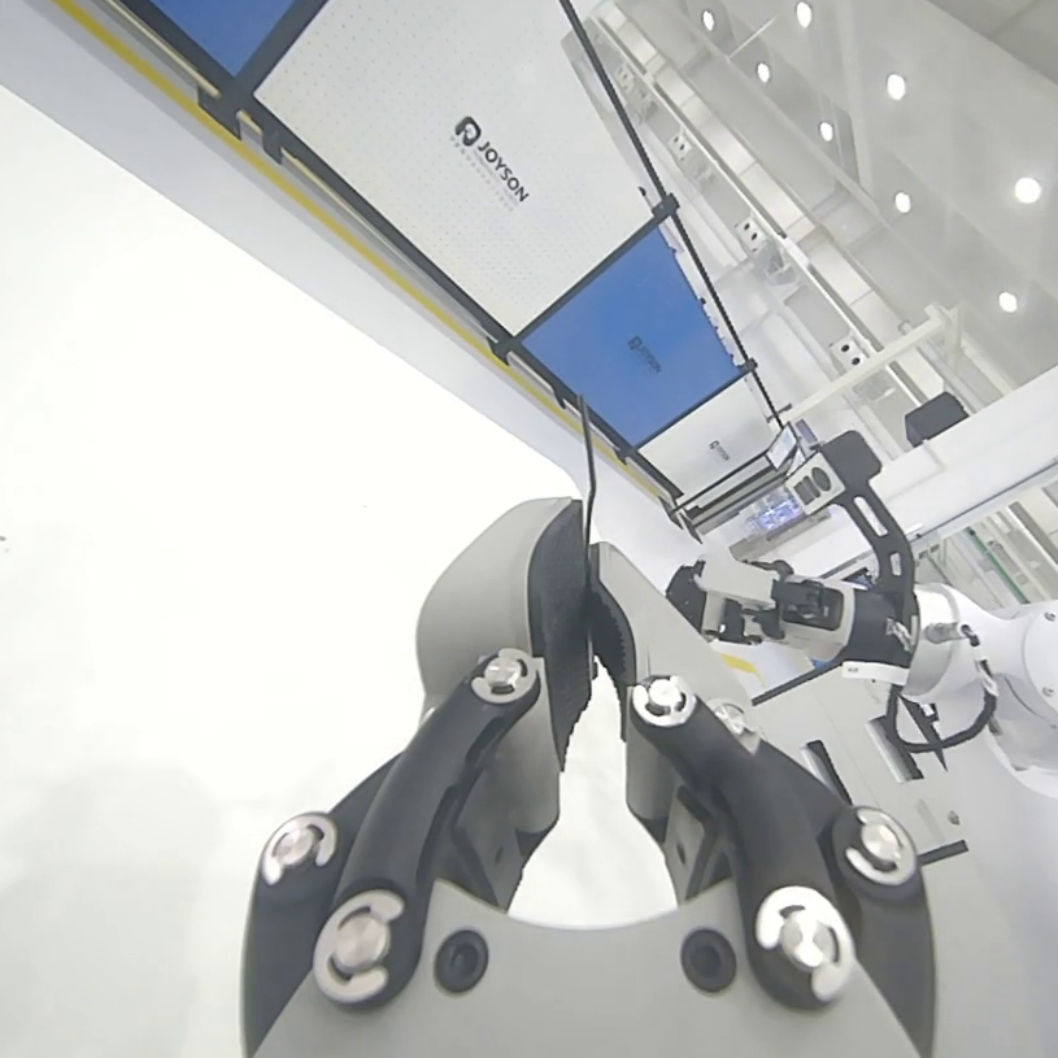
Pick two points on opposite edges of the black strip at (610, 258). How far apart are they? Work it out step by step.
True span: about 84.1 cm
Edges: (521, 341), (675, 200)
Apparent span = sqrt((675 - 521)^2 + (341 - 200)^2) = 209 px
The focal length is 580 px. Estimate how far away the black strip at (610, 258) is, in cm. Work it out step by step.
Distance from the camera = focal length * true span / apparent span = 580 * 84.1 / 209 = 233.4 cm
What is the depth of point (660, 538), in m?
3.21
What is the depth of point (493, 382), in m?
2.42
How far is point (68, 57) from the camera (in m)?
1.33
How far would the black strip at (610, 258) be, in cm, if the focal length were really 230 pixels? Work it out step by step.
Distance from the camera = focal length * true span / apparent span = 230 * 84.1 / 209 = 92.6 cm
